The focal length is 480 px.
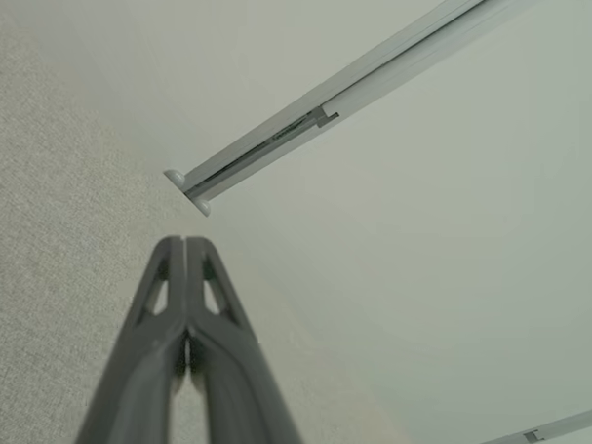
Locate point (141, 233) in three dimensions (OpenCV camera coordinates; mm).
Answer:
(-112, 9, 338)

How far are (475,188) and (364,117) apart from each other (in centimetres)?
24.9

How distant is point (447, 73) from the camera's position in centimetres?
76.5

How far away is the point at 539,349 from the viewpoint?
3.803ft

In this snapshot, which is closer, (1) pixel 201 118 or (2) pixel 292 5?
(2) pixel 292 5

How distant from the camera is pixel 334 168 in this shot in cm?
83.7

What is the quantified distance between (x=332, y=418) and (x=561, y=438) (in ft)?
3.688

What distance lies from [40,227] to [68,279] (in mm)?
34

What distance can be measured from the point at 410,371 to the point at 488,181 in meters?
0.507

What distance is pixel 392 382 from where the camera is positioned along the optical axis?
3.903 feet

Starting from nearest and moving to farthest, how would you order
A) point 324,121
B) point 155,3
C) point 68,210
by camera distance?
point 68,210, point 155,3, point 324,121

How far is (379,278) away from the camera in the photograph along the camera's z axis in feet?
3.256

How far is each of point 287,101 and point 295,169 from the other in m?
0.122

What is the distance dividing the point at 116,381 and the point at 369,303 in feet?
3.256

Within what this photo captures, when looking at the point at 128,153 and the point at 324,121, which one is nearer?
the point at 128,153

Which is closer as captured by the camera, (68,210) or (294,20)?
(68,210)

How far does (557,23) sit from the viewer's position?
2.439 feet

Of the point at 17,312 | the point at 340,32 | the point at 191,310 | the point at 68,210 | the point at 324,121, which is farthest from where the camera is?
the point at 324,121

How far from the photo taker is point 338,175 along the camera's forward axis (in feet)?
2.773

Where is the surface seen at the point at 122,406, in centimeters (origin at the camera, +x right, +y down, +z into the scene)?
(-2.3, 2.5, 6.2)

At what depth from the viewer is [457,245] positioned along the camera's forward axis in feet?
3.159

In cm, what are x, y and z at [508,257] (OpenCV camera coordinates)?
(39.5, 6.6, 99.2)

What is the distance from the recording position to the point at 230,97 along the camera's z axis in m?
0.737
